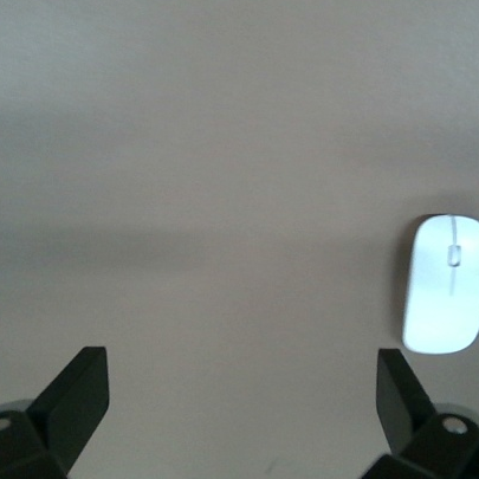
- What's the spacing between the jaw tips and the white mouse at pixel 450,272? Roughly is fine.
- Approximately 22 cm
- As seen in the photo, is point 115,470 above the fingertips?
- No
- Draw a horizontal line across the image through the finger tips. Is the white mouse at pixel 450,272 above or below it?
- Above
